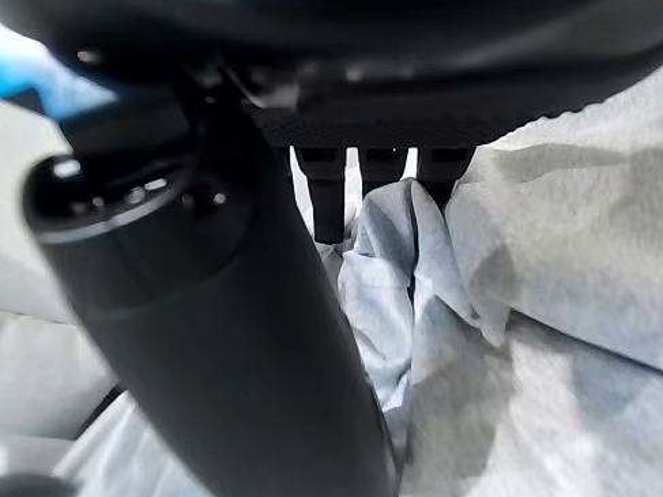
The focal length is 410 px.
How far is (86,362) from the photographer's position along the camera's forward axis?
1.463 ft

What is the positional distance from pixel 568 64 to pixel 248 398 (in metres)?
0.08

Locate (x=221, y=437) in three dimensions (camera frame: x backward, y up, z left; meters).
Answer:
(-0.081, -0.037, 0.022)

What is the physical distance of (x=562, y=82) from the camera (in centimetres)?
6.2

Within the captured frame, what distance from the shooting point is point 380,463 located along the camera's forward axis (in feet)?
0.35

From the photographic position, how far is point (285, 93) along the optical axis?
0.06m

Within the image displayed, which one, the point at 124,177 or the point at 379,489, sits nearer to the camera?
the point at 124,177

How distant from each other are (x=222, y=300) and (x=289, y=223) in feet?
0.06

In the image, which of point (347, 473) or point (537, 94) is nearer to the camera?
point (537, 94)

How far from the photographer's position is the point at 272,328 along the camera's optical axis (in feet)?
0.24

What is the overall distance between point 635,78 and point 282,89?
0.06m

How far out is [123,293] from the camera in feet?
0.21

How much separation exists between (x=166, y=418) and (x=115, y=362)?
0.01m

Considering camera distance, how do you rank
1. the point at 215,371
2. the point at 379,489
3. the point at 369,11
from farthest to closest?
the point at 379,489 → the point at 215,371 → the point at 369,11

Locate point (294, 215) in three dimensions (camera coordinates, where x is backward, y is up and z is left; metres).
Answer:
(-0.073, 0.006, 0.006)

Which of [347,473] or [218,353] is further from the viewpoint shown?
[347,473]

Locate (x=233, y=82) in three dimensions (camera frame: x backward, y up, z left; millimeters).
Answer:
(-62, 25, 14)

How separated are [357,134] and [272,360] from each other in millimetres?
44

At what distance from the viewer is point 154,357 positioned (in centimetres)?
7.0

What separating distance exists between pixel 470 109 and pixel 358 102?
0.02 meters

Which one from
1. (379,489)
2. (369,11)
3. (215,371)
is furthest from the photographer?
(379,489)

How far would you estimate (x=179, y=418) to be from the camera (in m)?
0.08

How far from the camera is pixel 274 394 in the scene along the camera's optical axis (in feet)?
0.26
